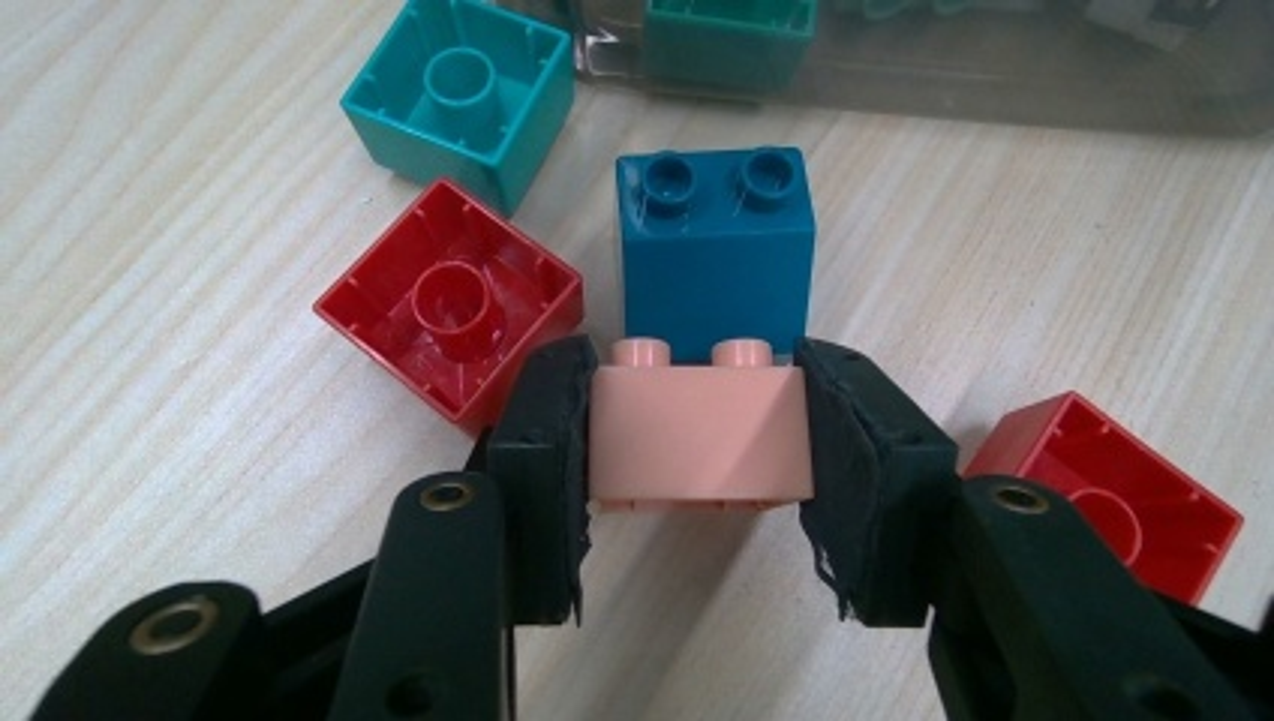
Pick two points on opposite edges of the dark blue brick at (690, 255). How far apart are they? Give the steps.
Actual span ≈ 3.1 cm
Edge pixels: (622, 258), (811, 252)
Span in the image = √((811 - 622)² + (258 - 252)²) = 189 px
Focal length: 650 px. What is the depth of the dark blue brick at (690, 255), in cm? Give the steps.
Distance from the camera = focal length × actual span / span in the image = 650 × 3.1 / 189 = 10.7 cm
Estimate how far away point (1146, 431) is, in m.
0.129
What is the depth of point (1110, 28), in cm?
13.7
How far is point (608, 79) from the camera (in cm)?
14.4
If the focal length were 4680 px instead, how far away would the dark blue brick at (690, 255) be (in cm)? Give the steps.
Distance from the camera = focal length × actual span / span in the image = 4680 × 3.1 / 189 = 76.8 cm
